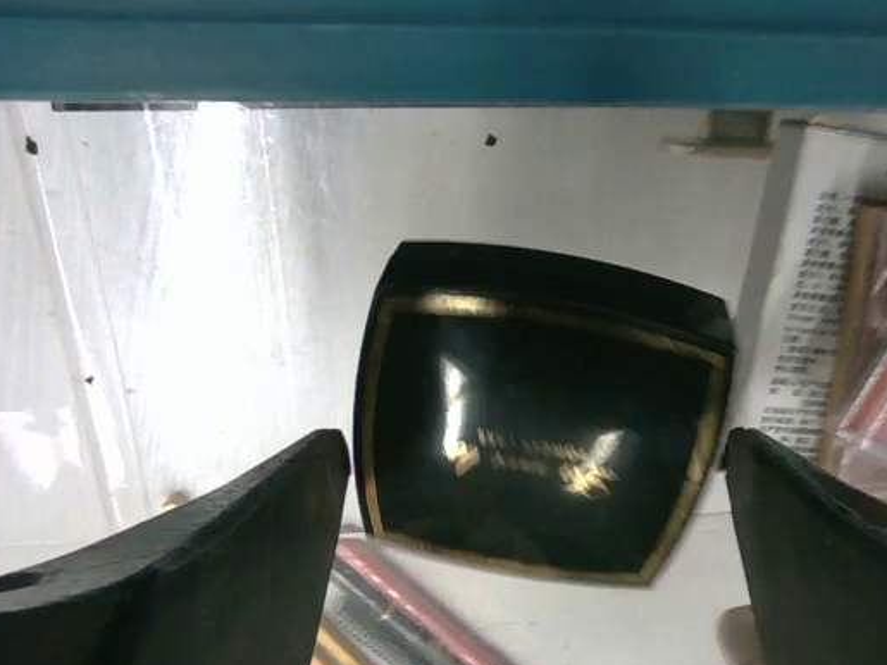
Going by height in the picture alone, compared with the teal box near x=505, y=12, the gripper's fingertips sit lower.
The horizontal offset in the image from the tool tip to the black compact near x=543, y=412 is 2 mm right.
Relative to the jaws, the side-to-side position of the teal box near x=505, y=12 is 2 mm left.
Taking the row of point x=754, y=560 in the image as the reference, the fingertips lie above it.
